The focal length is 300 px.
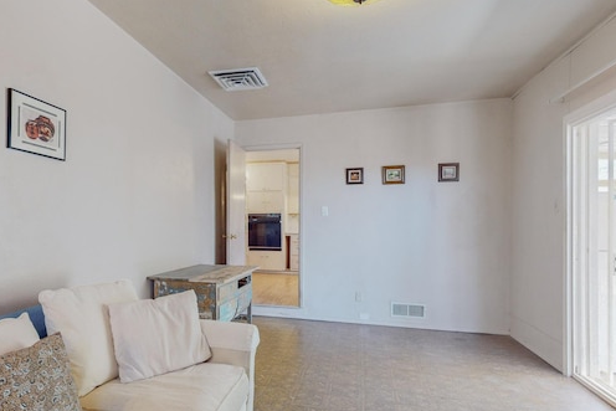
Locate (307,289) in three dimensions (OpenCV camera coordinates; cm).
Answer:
(-1, 108, 380)

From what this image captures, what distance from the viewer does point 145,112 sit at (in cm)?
244

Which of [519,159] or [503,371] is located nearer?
[503,371]

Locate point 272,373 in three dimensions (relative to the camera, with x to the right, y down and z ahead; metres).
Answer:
(-0.28, 1.35, 2.37)

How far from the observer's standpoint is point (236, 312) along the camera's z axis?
2.59m

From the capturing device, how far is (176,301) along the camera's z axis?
1.67 metres

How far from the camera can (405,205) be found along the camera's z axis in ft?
11.8

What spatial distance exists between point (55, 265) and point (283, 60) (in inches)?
84.7

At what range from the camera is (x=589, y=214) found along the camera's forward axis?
7.80 feet

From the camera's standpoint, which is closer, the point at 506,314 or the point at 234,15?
the point at 234,15

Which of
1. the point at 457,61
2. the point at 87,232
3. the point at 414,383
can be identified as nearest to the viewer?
the point at 87,232

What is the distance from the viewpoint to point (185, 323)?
159 centimetres

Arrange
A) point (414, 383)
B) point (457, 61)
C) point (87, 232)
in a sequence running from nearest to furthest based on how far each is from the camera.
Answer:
point (87, 232), point (414, 383), point (457, 61)

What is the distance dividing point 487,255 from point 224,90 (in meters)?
3.35

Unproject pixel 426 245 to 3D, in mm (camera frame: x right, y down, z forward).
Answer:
(1389, 477, 3518)

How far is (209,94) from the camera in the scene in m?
3.30

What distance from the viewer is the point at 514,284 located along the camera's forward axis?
3.20 m

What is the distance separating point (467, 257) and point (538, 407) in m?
1.71

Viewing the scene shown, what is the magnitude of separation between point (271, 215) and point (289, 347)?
13.6 ft

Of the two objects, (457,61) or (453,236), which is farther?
(453,236)

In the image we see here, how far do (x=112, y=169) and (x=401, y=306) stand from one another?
3168 millimetres

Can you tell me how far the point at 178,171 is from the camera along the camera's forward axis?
2860mm

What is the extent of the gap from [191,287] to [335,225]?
1.98 meters
